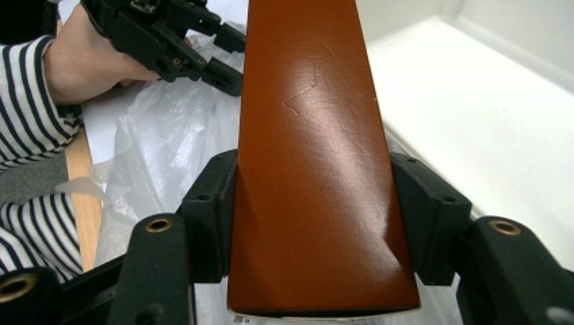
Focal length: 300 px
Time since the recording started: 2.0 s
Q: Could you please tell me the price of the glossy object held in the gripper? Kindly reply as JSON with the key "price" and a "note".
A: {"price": null, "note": "The price can't be determined from the photo."}
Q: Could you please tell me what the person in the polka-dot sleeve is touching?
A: The sleeve is actually striped rather than polka-dot, and the person's hand is at a black mechanical device.
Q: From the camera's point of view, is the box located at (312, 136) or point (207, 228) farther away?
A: the box located at (312, 136)
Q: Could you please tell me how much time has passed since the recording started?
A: 2.0 s have passed since the recording started.
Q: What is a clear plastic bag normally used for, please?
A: A clear plastic bag is normally used for holding, carrying or protecting items.
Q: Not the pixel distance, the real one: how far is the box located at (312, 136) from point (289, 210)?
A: 26 millimetres
